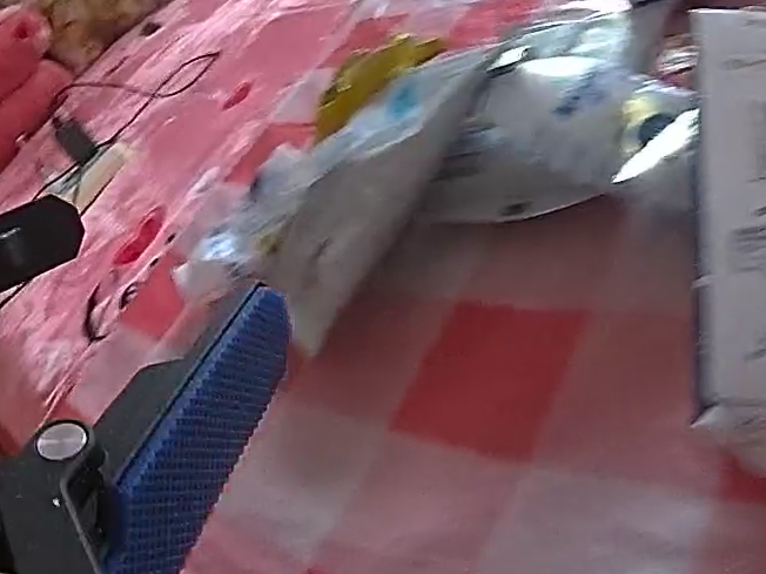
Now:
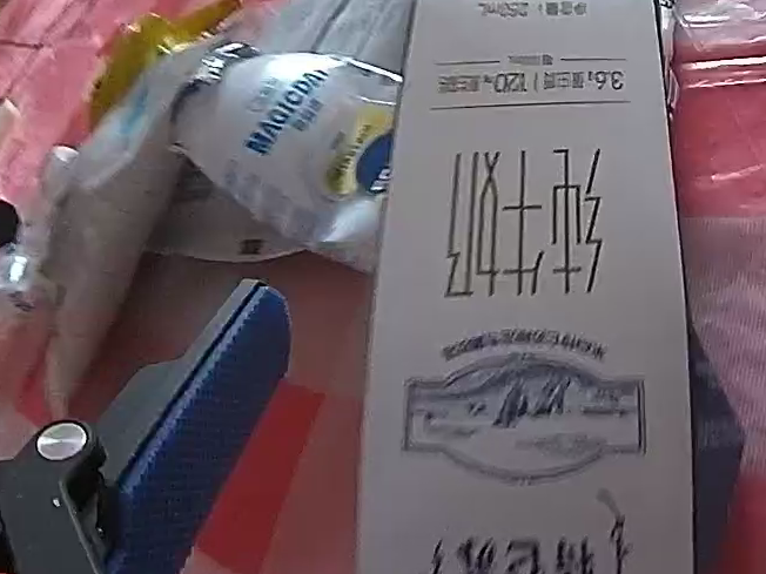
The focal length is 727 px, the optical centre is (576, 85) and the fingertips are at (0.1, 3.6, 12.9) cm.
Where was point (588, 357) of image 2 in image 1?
out of view
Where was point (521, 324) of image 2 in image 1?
out of view
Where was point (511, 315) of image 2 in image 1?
out of view
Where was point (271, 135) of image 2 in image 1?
[574, 105]
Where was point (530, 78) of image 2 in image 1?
out of view
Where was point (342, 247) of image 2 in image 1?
[632, 186]
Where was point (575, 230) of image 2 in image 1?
out of view
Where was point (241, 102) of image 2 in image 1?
[543, 84]
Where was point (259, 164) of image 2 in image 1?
[568, 124]
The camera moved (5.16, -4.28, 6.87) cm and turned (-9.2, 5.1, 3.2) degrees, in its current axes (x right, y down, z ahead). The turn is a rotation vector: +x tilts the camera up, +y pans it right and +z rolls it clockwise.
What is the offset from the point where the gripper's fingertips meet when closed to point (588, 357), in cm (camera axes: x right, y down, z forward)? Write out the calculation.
Same point in image 1: out of view, so can't triangulate
Depth by eye ≈ 11.0 cm
Right of the camera ≈ 0.2 cm
Down from the camera ≈ 4.3 cm
From the fingertips = (right, down, depth) − fingertips = (0.2, 4.3, 11.0) − (0.1, 3.6, 12.9) = (0.1, 0.7, -1.9) cm
Between the fingers? yes
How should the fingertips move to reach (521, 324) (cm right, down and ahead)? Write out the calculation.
Same point in image 1: out of view, so can't triangulate
Depth by eye ≈ 11.3 cm
Right of the camera ≈ -0.9 cm
Down from the camera ≈ 3.9 cm
From the fingertips = (right, down, depth) − fingertips = (-0.9, 3.9, 11.3) − (0.1, 3.6, 12.9) = (-1.0, 0.3, -1.6) cm
Between the fingers? yes
